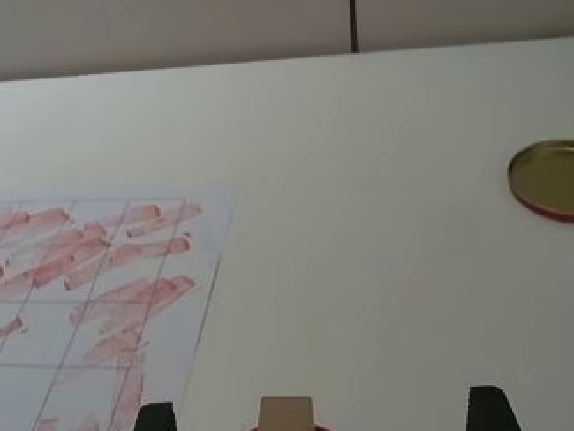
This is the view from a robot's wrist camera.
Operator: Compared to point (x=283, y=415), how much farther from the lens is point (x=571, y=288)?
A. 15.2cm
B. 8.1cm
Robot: B
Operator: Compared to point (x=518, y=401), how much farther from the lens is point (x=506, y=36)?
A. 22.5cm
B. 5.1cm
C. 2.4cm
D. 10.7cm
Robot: A
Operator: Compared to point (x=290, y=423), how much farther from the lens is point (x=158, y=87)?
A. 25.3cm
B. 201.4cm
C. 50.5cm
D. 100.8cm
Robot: A
